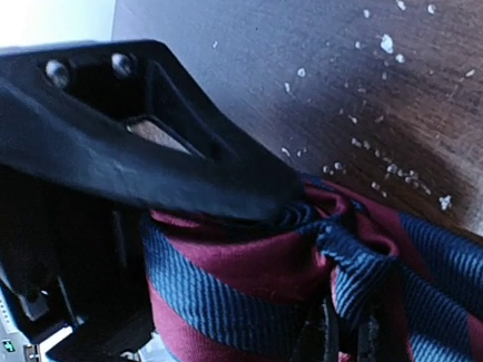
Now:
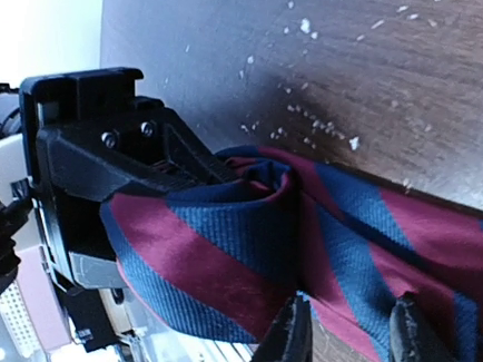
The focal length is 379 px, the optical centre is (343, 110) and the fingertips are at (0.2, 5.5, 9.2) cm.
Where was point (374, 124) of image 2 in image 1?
[478, 184]
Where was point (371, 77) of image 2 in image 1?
[481, 126]
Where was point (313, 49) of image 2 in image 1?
[397, 75]
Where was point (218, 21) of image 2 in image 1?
[259, 18]
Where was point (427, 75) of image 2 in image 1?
out of view
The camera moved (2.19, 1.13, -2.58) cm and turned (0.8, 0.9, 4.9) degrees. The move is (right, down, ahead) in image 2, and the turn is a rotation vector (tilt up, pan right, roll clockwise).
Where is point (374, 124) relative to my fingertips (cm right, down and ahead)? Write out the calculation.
Match in image 1: (478, 184)
Lens distortion: small
Corrected for the turn = (478, 184) rotated by (-0.8, -0.9, -4.9) degrees = (478, 178)
Shift in x = 478 - 374 = 104 px
Pixels from centre = 478 - 343 = 135 px
Depth = (focal length * move right - pixels from centre * move ahead) / shift = (379 * 2.19 - 135 * (-2.58)) / 104 = (830.01 - (-348.3)) / 104 = 1178.31 / 104 = 11.3 cm
Right of the camera = (x - centre x) * depth / focal length = (374 - 343) * 11.3 / 379 = 0.9 cm
Down from the camera = (y - centre y) * depth / focal length = (124 - 110) * 11.3 / 379 = 0.4 cm
Offset = (right, down, depth) - fingertips = (0.9, 0.4, 11.3) - (0.2, 5.5, 9.2) = (0.7, -5.1, 2.1) cm
Is that point where the fingertips would close? no
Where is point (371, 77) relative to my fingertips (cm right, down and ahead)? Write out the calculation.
Match in image 1: (481, 126)
Lens distortion: small
Corrected for the turn = (481, 126) rotated by (-0.8, -0.9, -4.9) degrees = (475, 120)
Shift in x = 475 - 371 = 104 px
Pixels from centre = 475 - 343 = 132 px
Depth = (focal length * move right - pixels from centre * move ahead) / shift = (379 * 2.19 - 132 * (-2.58)) / 104 = (830.01 - (-340.56)) / 104 = 1170.57 / 104 = 11.3 cm
Right of the camera = (x - centre x) * depth / focal length = (371 - 343) * 11.3 / 379 = 0.8 cm
Down from the camera = (y - centre y) * depth / focal length = (77 - 110) * 11.3 / 379 = -1.0 cm
Offset = (right, down, depth) - fingertips = (0.8, -1.0, 11.3) - (0.2, 5.5, 9.2) = (0.6, -6.5, 2.1) cm
Is that point where the fingertips would close? no
